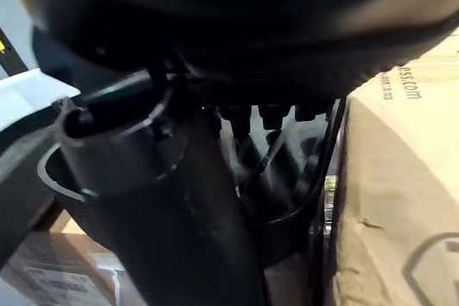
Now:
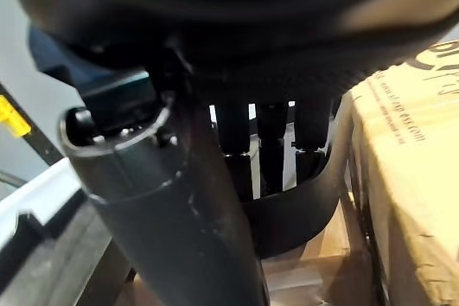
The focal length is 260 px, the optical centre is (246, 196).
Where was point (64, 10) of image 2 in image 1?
on the gripper
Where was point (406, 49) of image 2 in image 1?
on the gripper
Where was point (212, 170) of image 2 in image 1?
on the gripper
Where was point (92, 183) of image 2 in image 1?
on the gripper
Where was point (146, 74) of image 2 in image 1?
on the gripper
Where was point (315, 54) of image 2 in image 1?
on the gripper
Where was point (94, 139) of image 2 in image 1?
on the gripper
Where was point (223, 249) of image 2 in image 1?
on the gripper
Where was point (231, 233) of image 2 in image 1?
on the gripper
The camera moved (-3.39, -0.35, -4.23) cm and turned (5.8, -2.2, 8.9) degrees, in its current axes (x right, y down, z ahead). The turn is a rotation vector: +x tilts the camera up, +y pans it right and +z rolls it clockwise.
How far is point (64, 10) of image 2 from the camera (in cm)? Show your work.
Same point in image 1: it moves with the camera, so can't triangulate
Estimated depth ≈ 3.9 cm
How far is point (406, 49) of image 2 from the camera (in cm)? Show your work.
Same point in image 1: it moves with the camera, so can't triangulate
Estimated depth ≈ 4.8 cm
